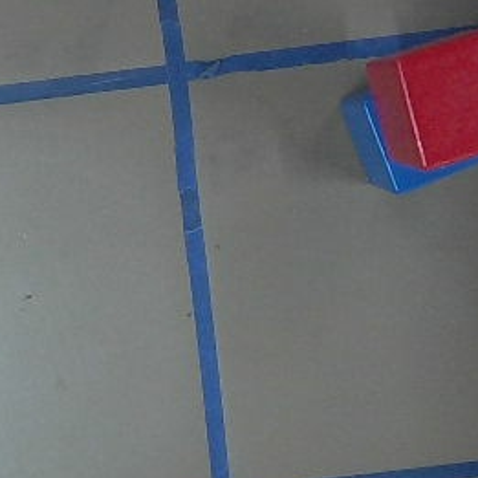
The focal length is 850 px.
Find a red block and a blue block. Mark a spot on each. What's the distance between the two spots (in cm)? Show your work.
Red block: at (449, 96), depth ≈ 35.2 cm
Blue block: at (392, 176), depth ≈ 40.4 cm
Offset in the image plane ≈ 3.1 cm
Depth offset = 40.4 - 35.2 = 5.2 cm
Straight-line distance = sqrt(offset in the image plane^2 + depth offset^2) = sqrt(3.1^2 + 5.2^2) = 6.1 cm
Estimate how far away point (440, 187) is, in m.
0.46
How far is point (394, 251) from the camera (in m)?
0.46
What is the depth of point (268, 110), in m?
0.45
